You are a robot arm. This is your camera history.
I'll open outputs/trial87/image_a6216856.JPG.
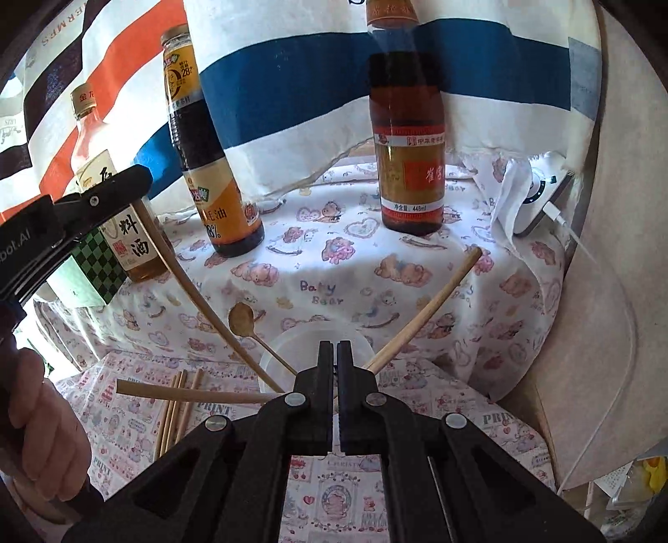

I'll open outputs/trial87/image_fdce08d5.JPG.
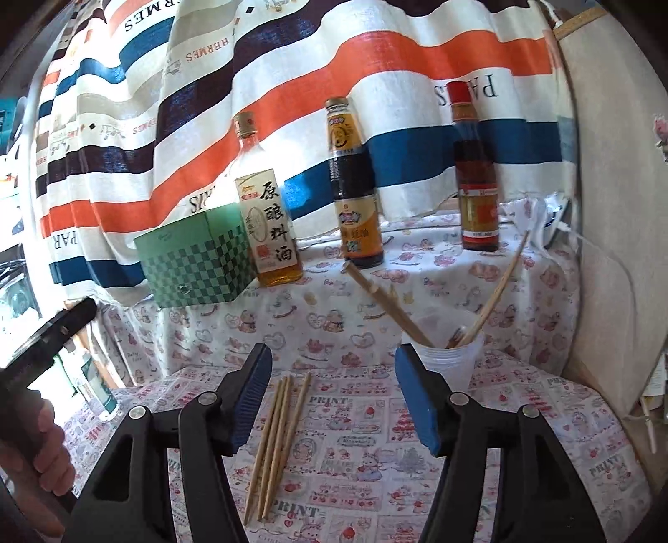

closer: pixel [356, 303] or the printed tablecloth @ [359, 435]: printed tablecloth @ [359, 435]
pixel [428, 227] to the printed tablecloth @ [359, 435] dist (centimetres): 34.1
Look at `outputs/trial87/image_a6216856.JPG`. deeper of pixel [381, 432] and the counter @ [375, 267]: counter @ [375, 267]
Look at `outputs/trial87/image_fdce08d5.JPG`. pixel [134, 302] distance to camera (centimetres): 42.9
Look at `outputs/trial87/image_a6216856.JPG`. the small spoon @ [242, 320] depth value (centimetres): 19.7
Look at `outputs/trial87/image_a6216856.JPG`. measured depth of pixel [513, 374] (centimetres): 27.2
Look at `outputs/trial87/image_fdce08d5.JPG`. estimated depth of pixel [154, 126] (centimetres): 36.6
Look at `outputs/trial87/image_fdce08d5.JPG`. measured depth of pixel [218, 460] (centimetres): 5.1
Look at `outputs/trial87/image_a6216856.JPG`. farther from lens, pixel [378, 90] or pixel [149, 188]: pixel [378, 90]
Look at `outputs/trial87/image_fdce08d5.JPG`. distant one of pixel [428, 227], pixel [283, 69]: pixel [428, 227]
